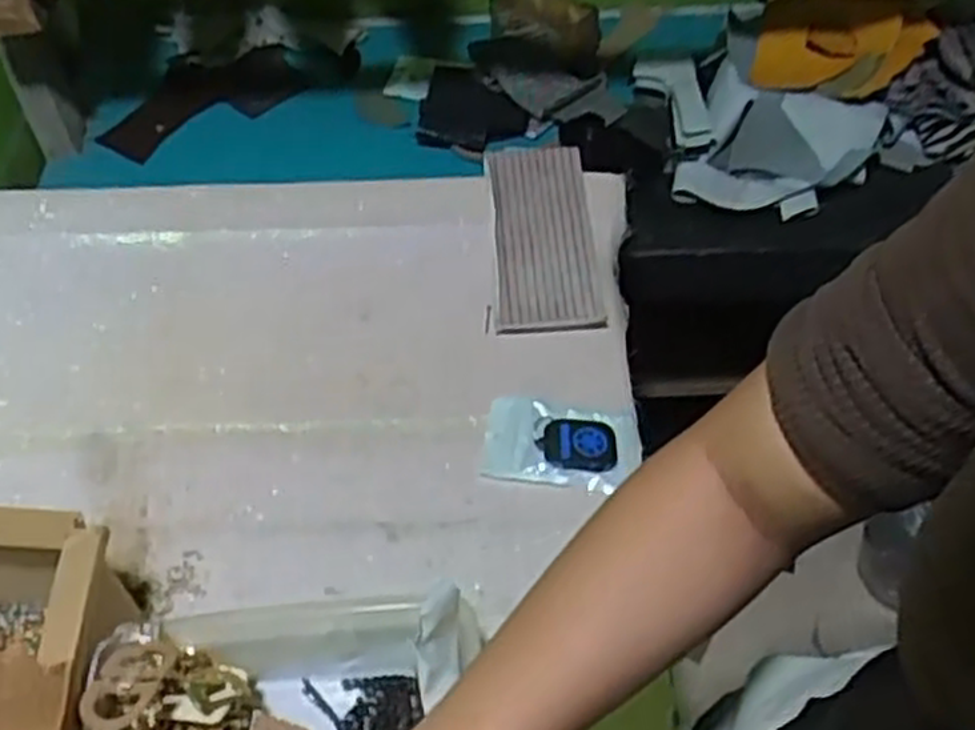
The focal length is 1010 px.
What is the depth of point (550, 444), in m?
0.684
